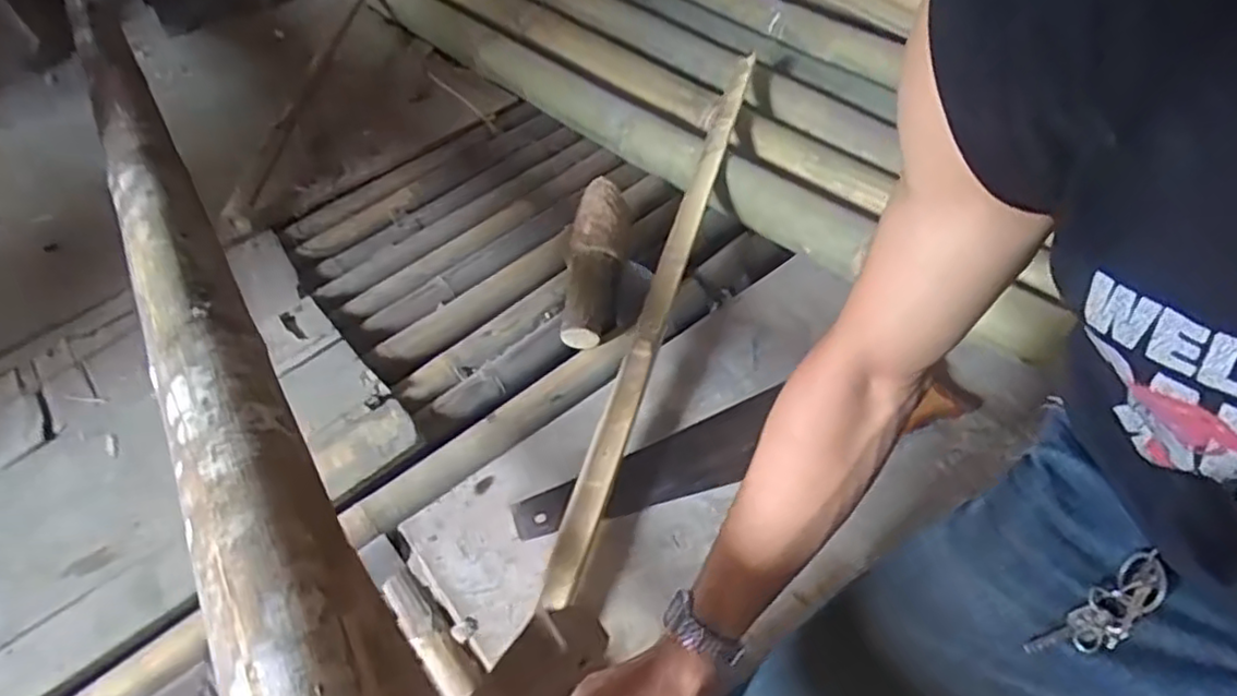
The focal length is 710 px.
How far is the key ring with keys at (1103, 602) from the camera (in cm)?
41.8
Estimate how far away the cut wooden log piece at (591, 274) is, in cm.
97.6
